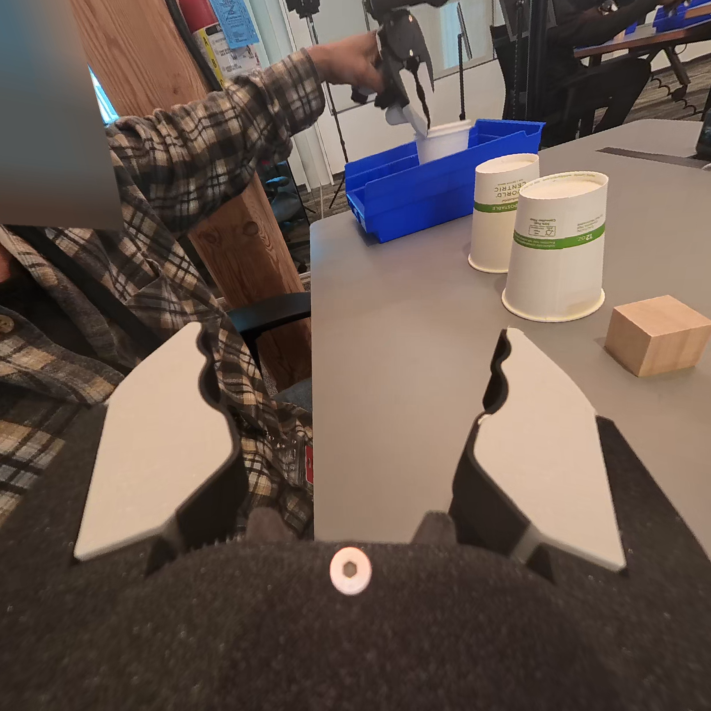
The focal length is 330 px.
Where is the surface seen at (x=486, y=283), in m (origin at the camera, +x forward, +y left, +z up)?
(0.389, -0.155, 0.086)

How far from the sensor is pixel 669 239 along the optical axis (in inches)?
14.03

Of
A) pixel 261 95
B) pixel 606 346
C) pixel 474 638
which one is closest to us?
pixel 474 638

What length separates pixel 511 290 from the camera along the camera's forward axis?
33.2 cm

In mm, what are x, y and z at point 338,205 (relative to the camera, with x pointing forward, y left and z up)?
(3660, 196, 1697)

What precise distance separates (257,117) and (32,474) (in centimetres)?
49.7

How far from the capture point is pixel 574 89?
1.90 m

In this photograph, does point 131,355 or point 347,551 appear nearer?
point 347,551

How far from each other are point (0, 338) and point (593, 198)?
1.373 ft

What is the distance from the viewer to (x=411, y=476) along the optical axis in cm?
23.4

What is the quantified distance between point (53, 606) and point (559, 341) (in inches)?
13.07

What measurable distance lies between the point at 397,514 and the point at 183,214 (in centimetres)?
47.2

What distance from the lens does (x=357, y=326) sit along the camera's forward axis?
390 millimetres

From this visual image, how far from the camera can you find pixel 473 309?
1.170 feet

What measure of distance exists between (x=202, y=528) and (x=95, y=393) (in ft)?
0.71

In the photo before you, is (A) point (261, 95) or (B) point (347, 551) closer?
(B) point (347, 551)

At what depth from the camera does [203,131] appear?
43.5cm

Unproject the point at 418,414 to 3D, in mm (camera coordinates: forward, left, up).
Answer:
(272, -51, -48)

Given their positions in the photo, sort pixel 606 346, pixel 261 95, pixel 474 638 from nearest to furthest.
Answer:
1. pixel 474 638
2. pixel 606 346
3. pixel 261 95

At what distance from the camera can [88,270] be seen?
0.879ft

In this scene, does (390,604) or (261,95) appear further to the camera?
(261,95)

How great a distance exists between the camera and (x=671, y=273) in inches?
12.46

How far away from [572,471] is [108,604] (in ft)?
0.28
